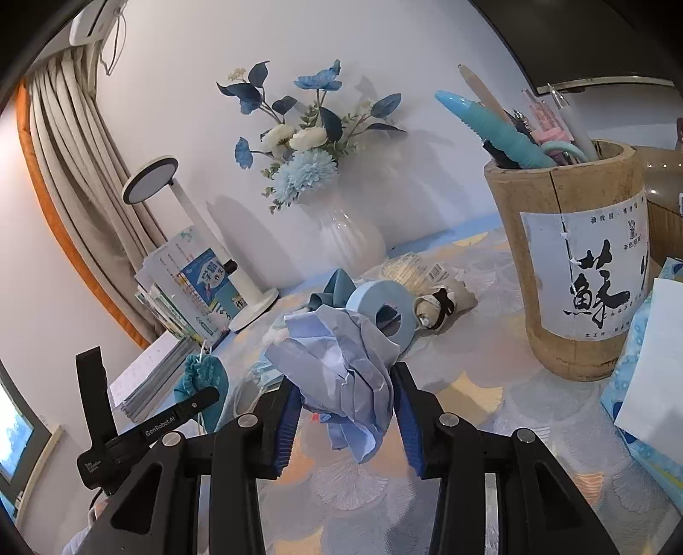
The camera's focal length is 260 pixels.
Operator: i wonder if the blue cloth @ (337, 357) is wider than 7cm
Answer yes or no.
Robot: No
Operator: What's the range from the camera to the blue cloth @ (337, 357)?
Robot: I'd say 9.6cm.
Operator: What distance is the wooden holder @ (556, 349) from the camera at?
Robot: The camera is 10.9cm from the wooden holder @ (556, 349).
